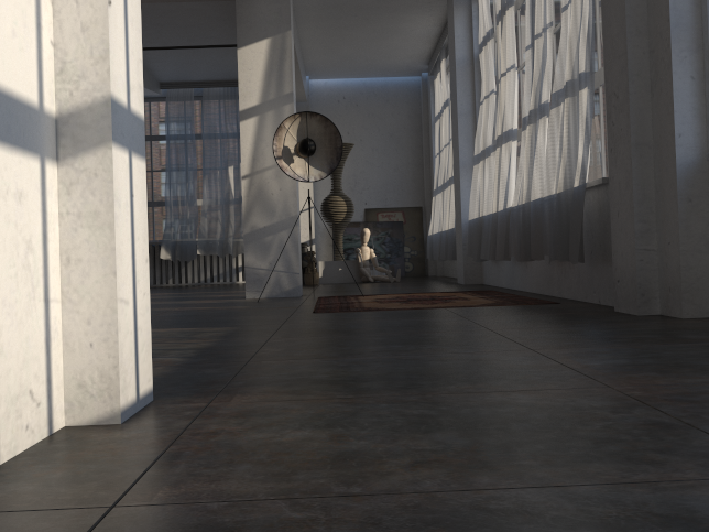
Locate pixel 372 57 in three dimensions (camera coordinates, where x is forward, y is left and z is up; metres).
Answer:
(17.32, -0.32, 3.72)

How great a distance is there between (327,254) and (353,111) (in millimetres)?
2905

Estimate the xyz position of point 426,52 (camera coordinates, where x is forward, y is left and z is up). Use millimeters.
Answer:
(16998, -1265, 3753)

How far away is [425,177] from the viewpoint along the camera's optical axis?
1906 cm

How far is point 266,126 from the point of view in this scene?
10.5m

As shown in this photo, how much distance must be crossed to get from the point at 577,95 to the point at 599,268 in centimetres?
123

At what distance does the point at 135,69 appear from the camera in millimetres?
2692

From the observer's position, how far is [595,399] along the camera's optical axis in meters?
2.47

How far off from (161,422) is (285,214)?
8160mm

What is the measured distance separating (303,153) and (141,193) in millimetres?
7289

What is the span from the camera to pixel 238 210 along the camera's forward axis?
1892 cm

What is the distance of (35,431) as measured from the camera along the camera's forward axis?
2.17 meters

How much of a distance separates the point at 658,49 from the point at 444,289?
606 cm

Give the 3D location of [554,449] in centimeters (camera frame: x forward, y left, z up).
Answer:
(186, -38, -35)

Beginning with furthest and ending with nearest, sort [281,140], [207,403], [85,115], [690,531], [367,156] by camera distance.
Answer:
[367,156]
[281,140]
[207,403]
[85,115]
[690,531]

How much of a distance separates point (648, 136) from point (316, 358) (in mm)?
2729

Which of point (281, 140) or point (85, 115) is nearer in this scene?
point (85, 115)

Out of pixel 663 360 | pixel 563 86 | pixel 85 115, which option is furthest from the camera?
pixel 563 86

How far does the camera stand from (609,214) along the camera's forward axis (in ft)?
21.2

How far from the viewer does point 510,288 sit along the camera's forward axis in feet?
34.3

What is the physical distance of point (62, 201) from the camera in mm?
2385

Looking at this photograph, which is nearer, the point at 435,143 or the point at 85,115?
the point at 85,115

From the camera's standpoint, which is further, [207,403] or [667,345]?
[667,345]
